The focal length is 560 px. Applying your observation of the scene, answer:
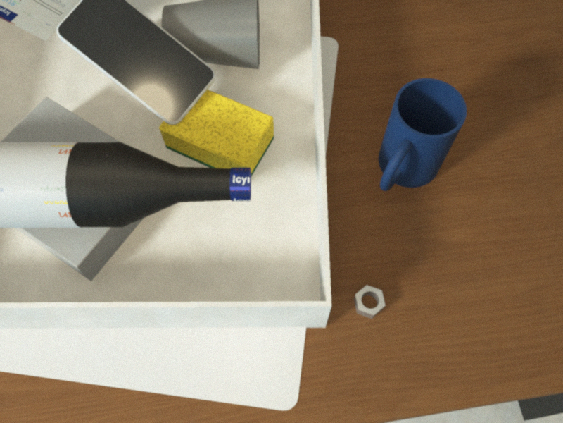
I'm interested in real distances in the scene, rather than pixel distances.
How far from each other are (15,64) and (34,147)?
23.7 cm

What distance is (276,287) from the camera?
1.794 ft

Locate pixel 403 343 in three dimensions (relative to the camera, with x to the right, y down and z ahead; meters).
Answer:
(0.114, 0.123, 0.527)

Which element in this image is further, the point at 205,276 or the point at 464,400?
the point at 205,276

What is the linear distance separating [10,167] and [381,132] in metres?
0.373

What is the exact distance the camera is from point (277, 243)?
1.856 ft

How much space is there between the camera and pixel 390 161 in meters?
0.518

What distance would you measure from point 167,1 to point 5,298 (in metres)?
0.400

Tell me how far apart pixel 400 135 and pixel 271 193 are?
5.75 inches

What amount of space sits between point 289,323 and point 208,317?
0.075 m

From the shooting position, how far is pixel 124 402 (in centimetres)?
50.6

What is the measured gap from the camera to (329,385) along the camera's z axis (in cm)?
51.1

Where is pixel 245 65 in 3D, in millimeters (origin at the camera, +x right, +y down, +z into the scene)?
(-40, -161, 625)

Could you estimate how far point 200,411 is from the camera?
1.648ft

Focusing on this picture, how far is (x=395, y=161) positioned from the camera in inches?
20.28

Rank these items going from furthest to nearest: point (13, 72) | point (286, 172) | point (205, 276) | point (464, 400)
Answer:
point (13, 72) → point (286, 172) → point (205, 276) → point (464, 400)

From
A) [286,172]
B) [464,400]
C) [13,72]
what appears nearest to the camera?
[464,400]

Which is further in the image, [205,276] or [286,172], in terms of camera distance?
[286,172]

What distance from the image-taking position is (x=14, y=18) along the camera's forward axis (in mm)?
573

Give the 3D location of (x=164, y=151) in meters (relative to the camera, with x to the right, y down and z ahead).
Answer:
(-0.127, -0.065, 0.611)

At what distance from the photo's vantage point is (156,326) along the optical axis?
529mm

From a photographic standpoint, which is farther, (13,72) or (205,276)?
(13,72)

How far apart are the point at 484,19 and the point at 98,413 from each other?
0.615 m
